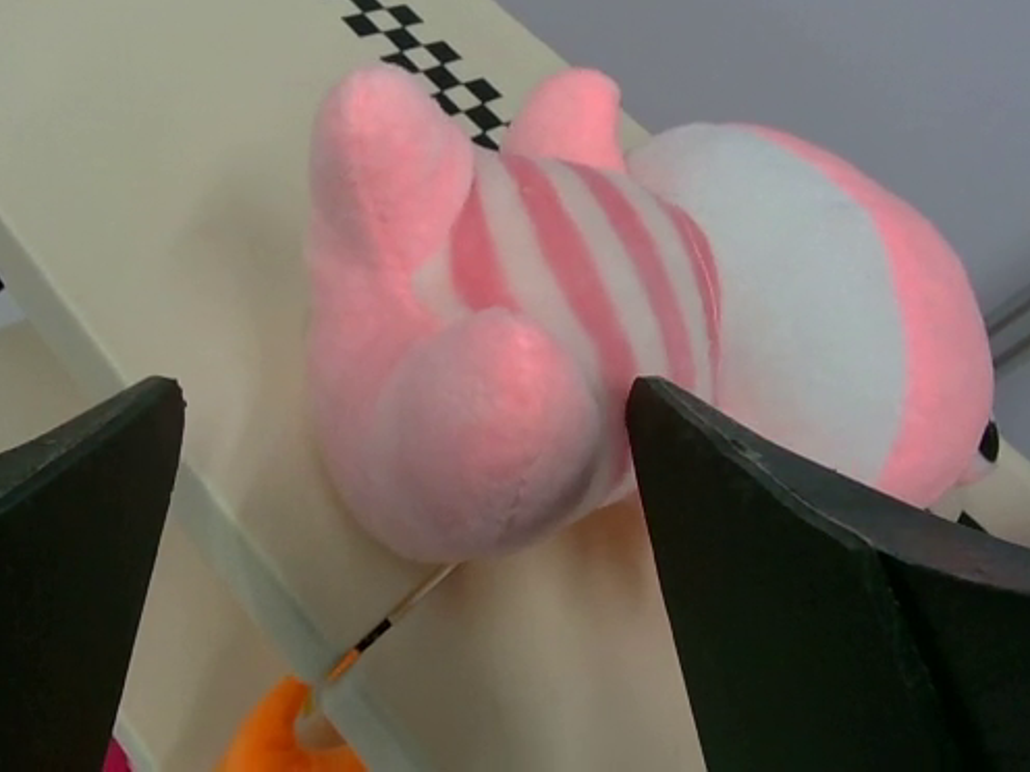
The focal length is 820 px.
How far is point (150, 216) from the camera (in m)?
0.217
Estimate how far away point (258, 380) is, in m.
0.197
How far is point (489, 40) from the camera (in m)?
0.349
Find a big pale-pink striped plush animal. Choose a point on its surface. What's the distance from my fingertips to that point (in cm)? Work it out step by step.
Where the fingertips would meet: pixel (403, 391), depth ≈ 14.9 cm
Big pale-pink striped plush animal: pixel (499, 293), depth ≈ 15.5 cm
Forward = object depth - fingertip depth = 15.5 - 14.9 = 0.6 cm
Right of the fingertips ≈ 1.8 cm
Down from the fingertips ≈ -1.8 cm
Distance = sqrt(forward^2 + right^2 + down^2) = sqrt(0.6^2 + 1.8^2 + (-1.8)^2) = 2.6 cm
